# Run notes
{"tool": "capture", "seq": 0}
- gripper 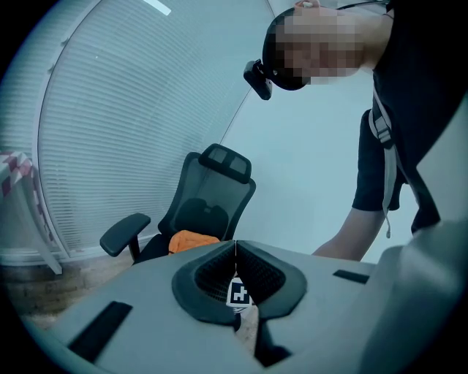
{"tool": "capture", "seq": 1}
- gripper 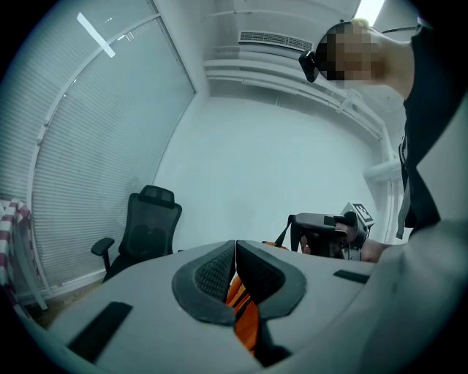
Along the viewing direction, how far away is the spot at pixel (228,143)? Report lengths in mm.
1372

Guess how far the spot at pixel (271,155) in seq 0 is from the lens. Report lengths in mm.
870

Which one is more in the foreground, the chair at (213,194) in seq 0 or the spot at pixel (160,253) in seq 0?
spot at pixel (160,253) in seq 0

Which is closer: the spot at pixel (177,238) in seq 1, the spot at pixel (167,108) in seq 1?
spot at pixel (167,108) in seq 1

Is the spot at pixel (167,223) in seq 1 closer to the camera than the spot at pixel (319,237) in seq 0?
Nope

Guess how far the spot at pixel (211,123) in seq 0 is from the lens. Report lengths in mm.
730

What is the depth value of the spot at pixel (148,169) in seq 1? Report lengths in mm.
1015

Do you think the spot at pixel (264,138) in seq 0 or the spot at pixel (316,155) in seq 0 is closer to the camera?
spot at pixel (316,155) in seq 0

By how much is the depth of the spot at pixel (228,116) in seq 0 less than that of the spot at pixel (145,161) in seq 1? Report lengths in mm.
142

